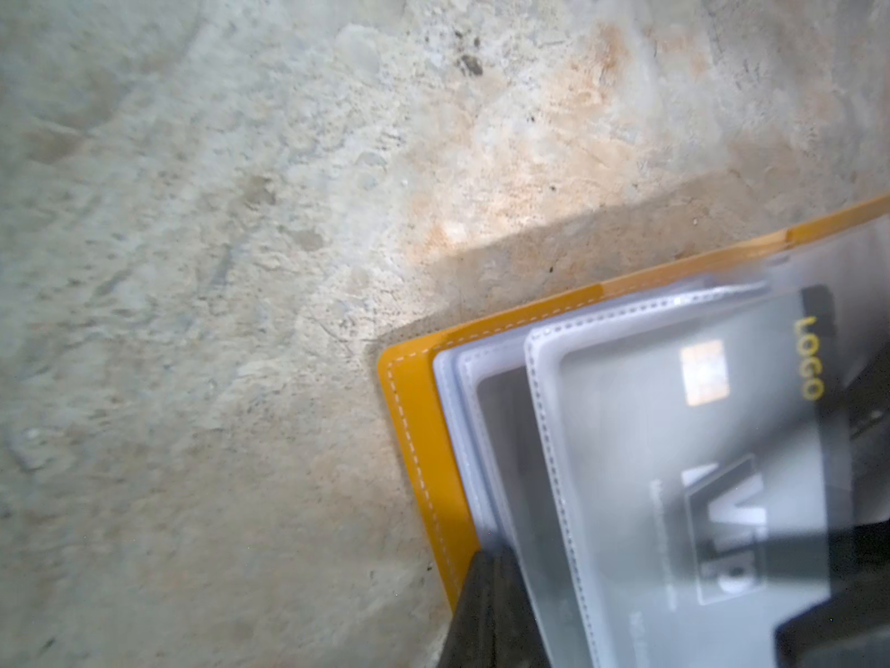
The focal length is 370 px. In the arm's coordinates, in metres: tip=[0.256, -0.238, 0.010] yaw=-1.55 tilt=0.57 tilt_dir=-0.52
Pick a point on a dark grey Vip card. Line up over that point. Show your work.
Dark grey Vip card: pixel (705, 441)
Going straight down, the gripper lands at: (479, 559)
Gap right in the picture ≈ 0.037 m
Gap up in the picture ≈ 0.034 m
Picture right, in the arm's axes = (cos(yaw), sin(yaw)) = (cos(-1.55), sin(-1.55)) = (0.021, -1.000)
Picture up, in the arm's axes = (-sin(yaw), cos(yaw)) = (1.000, 0.021)
Move = gap right × picture right + gap up × picture up = 0.037 × (0.021, -1.000) + 0.034 × (1.000, 0.021) = (0.035, -0.036) m
Target = tip + move = (0.256, -0.238) + (0.035, -0.036) = (0.291, -0.274) m
Distance to move = √(0.035² + (-0.036)²) = 0.050 m
Lined up to begin with (within 0.02 m)? 0.050 ≥ 0.02, so no
